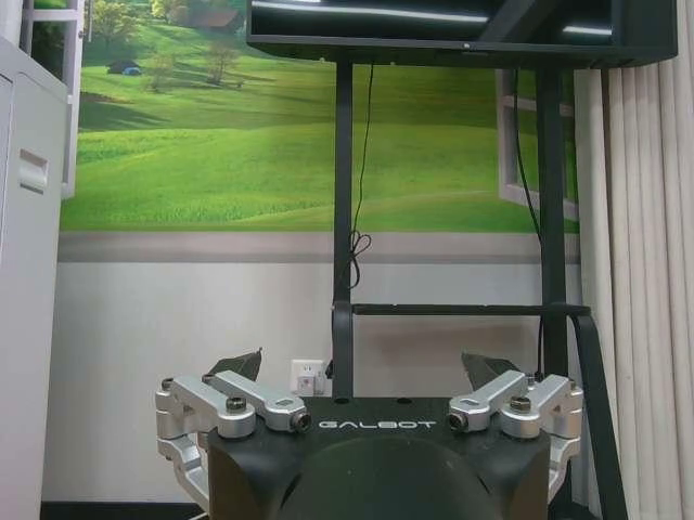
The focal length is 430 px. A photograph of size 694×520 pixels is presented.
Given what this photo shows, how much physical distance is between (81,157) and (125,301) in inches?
16.25

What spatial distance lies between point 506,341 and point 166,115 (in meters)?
1.100

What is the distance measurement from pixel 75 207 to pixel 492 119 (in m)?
1.155

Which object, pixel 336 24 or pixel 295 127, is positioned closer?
pixel 336 24

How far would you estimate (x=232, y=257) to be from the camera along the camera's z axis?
1.126 meters

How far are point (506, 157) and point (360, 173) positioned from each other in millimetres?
399

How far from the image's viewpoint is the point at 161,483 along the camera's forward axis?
1086 millimetres

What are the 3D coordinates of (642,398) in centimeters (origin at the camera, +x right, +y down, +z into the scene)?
(68.1, 30.6, 95.3)

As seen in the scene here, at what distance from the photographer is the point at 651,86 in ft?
3.344

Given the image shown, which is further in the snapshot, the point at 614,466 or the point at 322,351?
the point at 322,351

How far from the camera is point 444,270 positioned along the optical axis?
1.123 metres

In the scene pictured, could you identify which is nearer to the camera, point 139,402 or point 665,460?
point 665,460

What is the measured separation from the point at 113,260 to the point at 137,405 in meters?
0.388

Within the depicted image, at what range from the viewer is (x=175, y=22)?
1.174 metres

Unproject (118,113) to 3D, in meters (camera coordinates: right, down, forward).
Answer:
(-0.611, -0.413, 1.154)

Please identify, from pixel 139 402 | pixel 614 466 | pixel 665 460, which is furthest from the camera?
pixel 139 402

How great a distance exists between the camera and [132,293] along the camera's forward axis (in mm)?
1119

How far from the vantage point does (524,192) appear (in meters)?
1.137

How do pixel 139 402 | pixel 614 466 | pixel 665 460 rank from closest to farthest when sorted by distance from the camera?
1. pixel 614 466
2. pixel 665 460
3. pixel 139 402

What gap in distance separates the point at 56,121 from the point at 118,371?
62.2 centimetres

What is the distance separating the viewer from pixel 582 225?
3.491 feet

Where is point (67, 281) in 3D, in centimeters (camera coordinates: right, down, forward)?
(-72.8, 4.7, 111.9)

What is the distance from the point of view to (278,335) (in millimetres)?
1112
